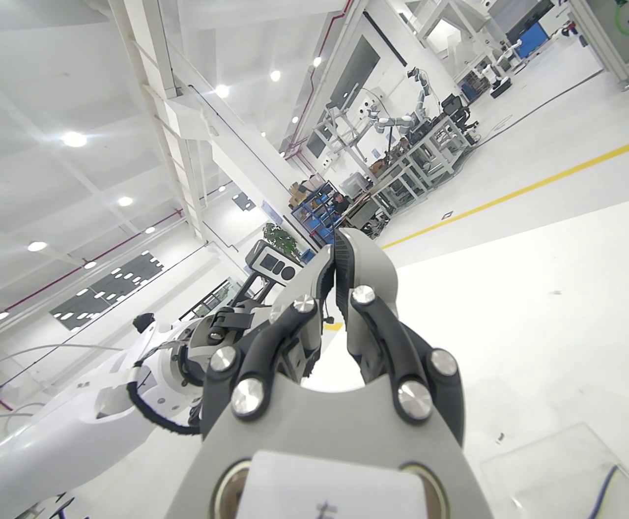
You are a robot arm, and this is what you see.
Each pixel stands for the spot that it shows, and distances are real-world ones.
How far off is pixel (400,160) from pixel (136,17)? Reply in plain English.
Straight line: 3.59 metres.
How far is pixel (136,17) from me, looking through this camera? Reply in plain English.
2.12 metres from the camera.
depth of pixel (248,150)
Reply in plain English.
3.65 metres.
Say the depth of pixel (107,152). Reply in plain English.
Maybe 3.45 metres.
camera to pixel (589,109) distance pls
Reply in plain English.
It's roughly 2.12 metres from the lens.
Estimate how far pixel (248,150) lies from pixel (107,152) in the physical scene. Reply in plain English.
It's about 2.14 metres.
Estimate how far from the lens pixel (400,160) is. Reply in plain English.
3.80 metres from the camera.
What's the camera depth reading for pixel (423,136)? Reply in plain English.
Close to 3.63 metres.
